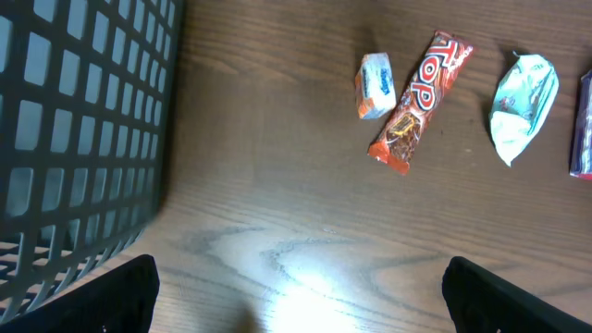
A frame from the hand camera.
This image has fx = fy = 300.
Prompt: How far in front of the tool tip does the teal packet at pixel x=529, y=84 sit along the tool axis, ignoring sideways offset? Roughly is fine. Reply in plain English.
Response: Counting only the direction the gripper points, the teal packet at pixel x=529, y=84 is ahead of the jaw tips by 25 centimetres.

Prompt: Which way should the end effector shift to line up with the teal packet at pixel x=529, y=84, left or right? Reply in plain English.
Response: With respect to the fingers, the teal packet at pixel x=529, y=84 is located on the right.

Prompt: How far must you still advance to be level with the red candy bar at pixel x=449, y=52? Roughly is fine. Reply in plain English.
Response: The gripper's remaining advance to be level with the red candy bar at pixel x=449, y=52 is 29 centimetres.

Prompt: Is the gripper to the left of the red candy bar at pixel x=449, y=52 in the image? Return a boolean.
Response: True

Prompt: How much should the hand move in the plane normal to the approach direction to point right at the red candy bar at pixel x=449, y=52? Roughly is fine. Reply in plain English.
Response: The sideways and vertical offset from the gripper's axis to the red candy bar at pixel x=449, y=52 is 17 centimetres to the right and 4 centimetres up.

